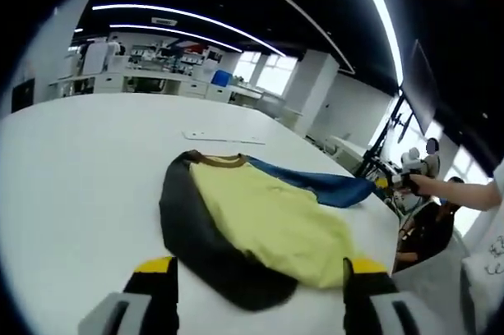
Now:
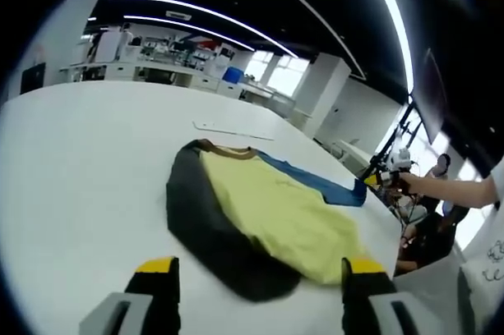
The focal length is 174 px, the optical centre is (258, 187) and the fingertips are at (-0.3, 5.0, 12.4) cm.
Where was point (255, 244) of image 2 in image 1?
[249, 257]
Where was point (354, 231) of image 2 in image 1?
[349, 231]
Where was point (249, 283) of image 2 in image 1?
[246, 294]
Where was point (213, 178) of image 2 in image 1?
[204, 191]
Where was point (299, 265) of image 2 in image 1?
[295, 273]
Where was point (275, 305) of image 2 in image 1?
[273, 312]
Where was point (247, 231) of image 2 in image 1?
[241, 245]
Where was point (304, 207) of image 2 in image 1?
[297, 212]
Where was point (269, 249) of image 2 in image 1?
[264, 260]
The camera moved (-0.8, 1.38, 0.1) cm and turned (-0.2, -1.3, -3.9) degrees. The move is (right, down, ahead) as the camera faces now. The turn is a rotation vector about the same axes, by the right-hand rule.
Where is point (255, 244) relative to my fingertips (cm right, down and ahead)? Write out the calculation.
Same point in image 1: (249, 257)
Lens distortion: too large to triangulate
Depth: about 17.9 cm
Right of the camera: about -0.4 cm
Down from the camera: about 6.1 cm
From the fingertips = (right, down, depth) - fingertips = (-0.4, 6.1, 17.9) - (-0.3, 5.0, 12.4) = (-0.1, 1.1, 5.5) cm
Would closing now pinch that exact spot? no
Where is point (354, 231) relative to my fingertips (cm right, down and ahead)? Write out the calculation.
Same point in image 1: (349, 231)
Lens distortion: too large to triangulate
Depth: about 25.6 cm
Right of the camera: about 16.3 cm
Down from the camera: about 7.4 cm
From the fingertips = (right, down, depth) - fingertips = (16.3, 7.4, 25.6) - (-0.3, 5.0, 12.4) = (16.6, 2.4, 13.2) cm
Would closing now pinch that exact spot? no
